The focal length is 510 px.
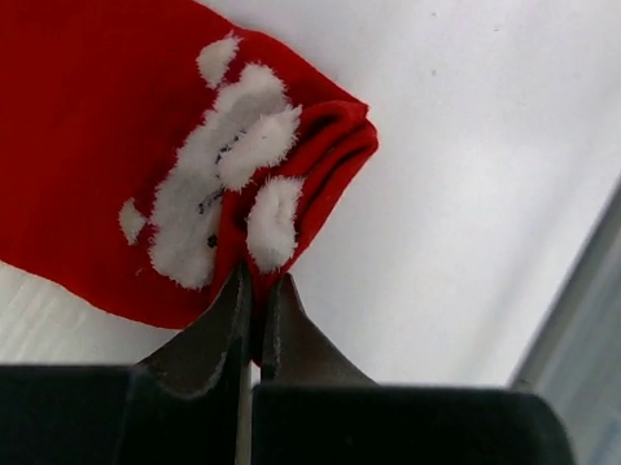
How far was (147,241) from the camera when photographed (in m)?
0.138

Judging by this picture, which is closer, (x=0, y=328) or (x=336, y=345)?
(x=0, y=328)

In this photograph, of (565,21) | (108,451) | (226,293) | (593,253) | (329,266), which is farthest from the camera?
(593,253)

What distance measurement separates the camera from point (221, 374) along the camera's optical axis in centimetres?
7.4

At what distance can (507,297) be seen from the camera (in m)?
0.212

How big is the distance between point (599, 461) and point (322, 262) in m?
0.193

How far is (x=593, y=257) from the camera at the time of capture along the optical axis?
0.231 m

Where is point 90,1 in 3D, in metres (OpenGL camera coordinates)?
(-0.055, 0.057, -0.122)

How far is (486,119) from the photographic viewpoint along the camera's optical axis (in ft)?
0.621

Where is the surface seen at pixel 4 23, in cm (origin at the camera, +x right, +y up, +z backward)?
(-7.2, 4.9, -11.4)

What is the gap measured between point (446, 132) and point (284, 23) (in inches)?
2.78

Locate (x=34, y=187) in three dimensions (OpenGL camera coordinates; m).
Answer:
(-0.070, 0.011, -0.124)

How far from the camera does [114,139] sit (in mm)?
130

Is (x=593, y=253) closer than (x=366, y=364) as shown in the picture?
No

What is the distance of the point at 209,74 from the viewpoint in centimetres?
13.5

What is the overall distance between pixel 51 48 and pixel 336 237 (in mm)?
100

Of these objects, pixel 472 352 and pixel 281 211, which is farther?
pixel 472 352

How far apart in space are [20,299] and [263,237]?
0.221 ft

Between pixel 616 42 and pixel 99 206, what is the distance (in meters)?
0.212

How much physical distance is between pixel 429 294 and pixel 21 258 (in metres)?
0.138

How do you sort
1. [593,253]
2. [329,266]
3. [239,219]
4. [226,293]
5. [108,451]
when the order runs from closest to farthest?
[108,451]
[226,293]
[239,219]
[329,266]
[593,253]

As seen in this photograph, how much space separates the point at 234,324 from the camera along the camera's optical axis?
0.326ft

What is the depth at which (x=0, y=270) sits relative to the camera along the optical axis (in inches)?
5.04
